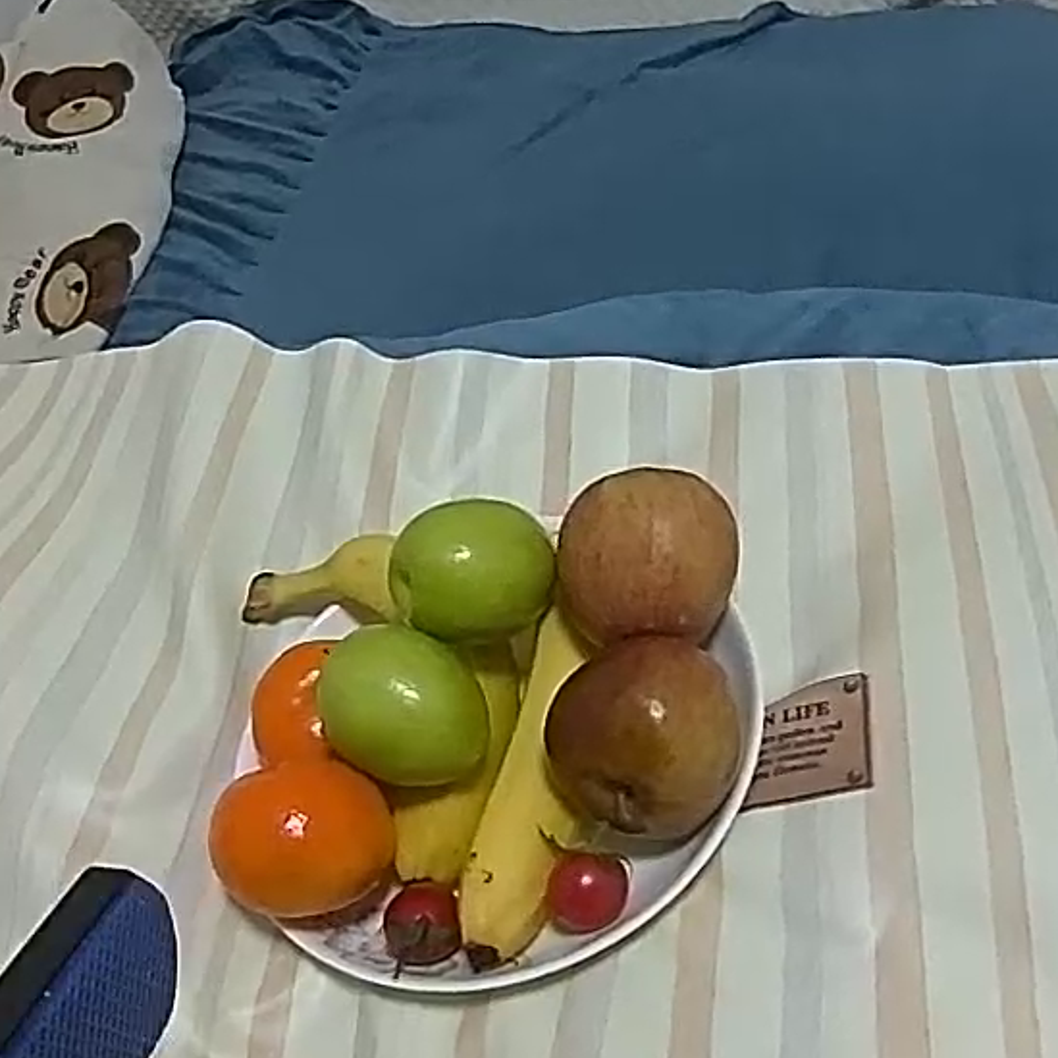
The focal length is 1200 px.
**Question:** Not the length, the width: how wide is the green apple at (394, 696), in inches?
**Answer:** About 2.2 in

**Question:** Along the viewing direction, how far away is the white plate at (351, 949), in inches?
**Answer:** About 14.6 in

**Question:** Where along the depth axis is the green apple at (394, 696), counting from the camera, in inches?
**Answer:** About 14.7 in

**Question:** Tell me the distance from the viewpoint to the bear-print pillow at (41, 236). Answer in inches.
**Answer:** About 47.2 in

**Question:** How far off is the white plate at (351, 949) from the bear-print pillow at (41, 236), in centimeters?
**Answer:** About 113.0 cm

